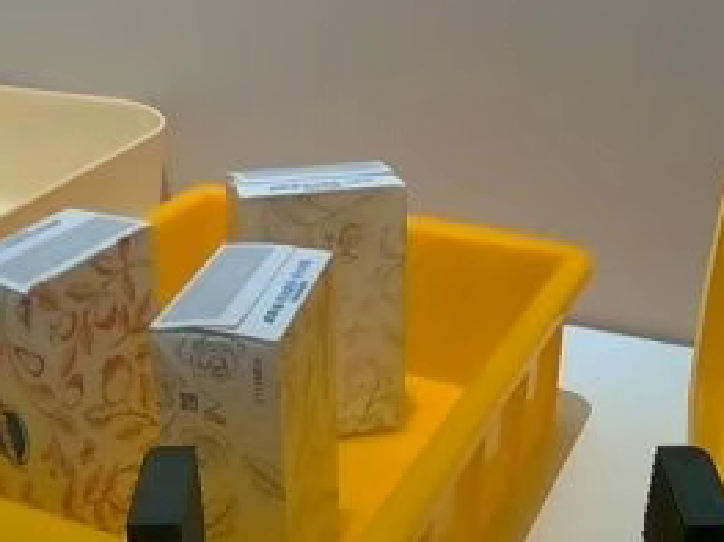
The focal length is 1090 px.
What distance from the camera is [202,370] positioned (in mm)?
278

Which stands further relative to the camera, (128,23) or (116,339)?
(128,23)

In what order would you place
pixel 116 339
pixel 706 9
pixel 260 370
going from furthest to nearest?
pixel 706 9 > pixel 116 339 > pixel 260 370

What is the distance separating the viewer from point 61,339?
315 millimetres

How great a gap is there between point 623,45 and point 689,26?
1.14 inches

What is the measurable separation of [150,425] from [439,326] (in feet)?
0.460

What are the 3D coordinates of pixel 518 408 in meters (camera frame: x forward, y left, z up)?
(0.366, -0.053, -0.047)

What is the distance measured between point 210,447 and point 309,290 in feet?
0.165

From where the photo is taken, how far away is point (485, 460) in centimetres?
33.7

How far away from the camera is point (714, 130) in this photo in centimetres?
47.3

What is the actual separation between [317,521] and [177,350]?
0.078 m

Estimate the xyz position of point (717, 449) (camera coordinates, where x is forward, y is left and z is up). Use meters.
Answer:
(0.420, -0.138, -0.070)

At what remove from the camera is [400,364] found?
412mm

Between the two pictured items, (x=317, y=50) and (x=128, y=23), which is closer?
(x=317, y=50)

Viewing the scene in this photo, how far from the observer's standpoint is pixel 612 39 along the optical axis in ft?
1.557

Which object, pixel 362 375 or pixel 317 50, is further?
pixel 317 50

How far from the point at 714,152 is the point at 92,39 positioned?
1.072 ft

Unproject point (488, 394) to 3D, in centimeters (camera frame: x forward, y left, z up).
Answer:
(31.7, -3.7, -3.6)

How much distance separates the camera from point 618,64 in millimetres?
478

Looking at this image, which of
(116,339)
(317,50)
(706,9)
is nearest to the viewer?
(116,339)

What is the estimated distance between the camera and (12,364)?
1.016ft

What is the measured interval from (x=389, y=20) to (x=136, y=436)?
249 mm

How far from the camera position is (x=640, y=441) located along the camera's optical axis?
430 mm
